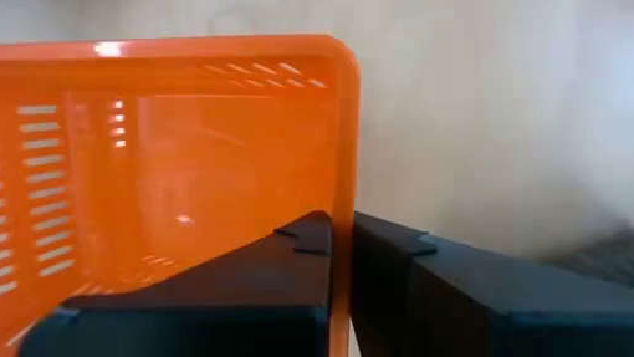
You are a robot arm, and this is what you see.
true distance the spot at (594,261) to the spot at (540,131): 68 mm
distance from camera to the spot at (502,355): 38 mm
the spot at (255,174) depth value: 187 mm
camera-to-spot at (548,310) distance: 38 mm
the spot at (594,261) camera depth: 199 mm
the spot at (430,250) vs the spot at (571,263) farther: the spot at (571,263)
distance from camera to the spot at (540,131): 208 mm
